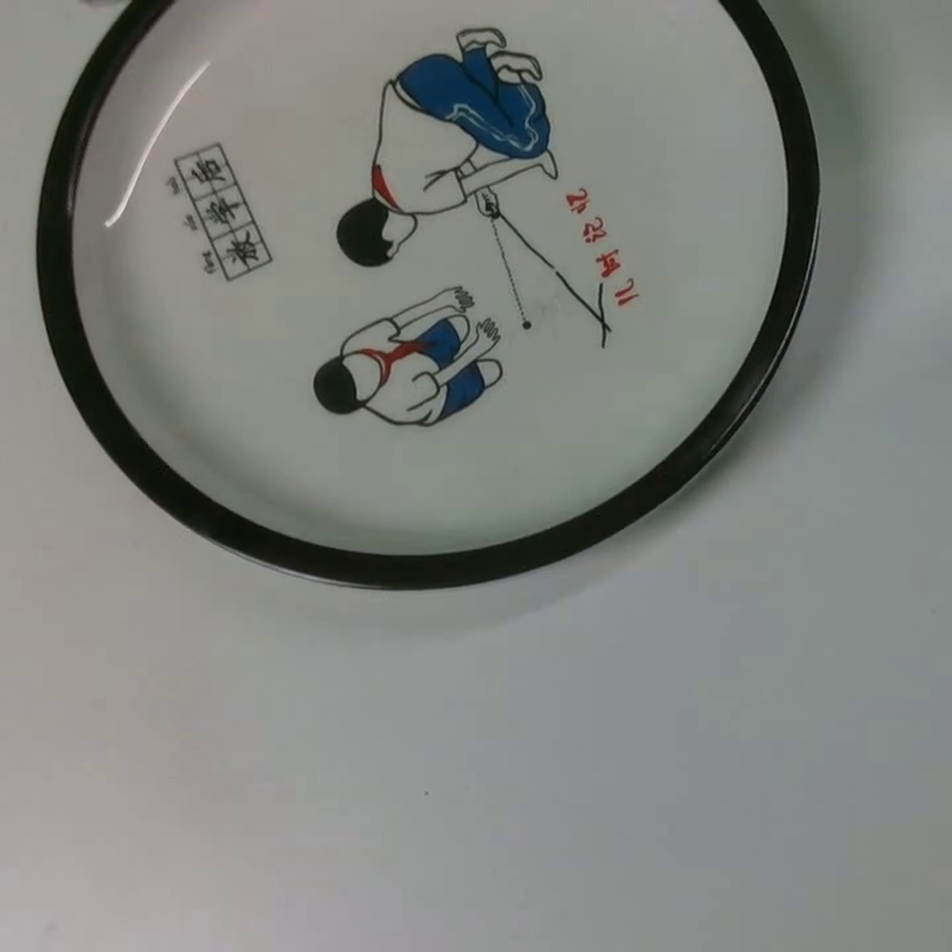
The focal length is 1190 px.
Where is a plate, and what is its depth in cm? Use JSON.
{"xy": [426, 239], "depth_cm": 30.3}
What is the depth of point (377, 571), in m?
0.268
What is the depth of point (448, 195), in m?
0.305
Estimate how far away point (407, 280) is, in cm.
30.1
